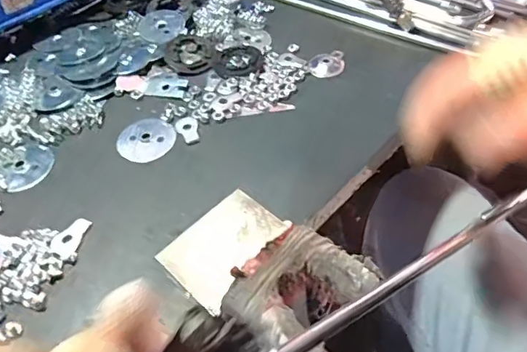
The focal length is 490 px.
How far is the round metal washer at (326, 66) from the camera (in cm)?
46.1
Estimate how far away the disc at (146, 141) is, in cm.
39.7
